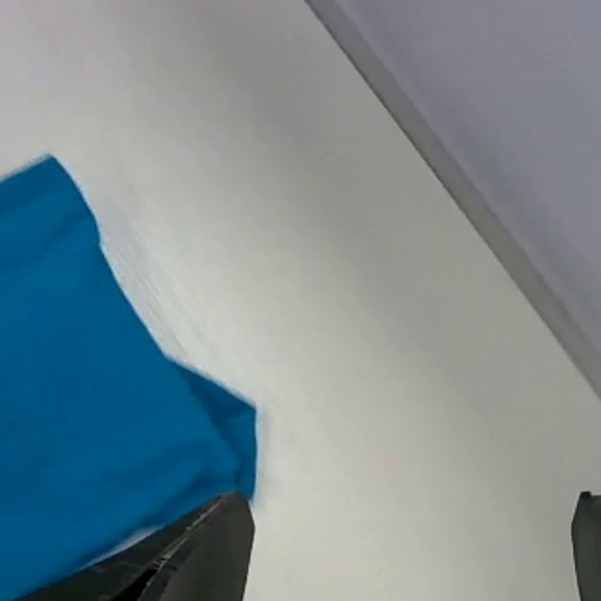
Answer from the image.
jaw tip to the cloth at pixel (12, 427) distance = 13.1 inches
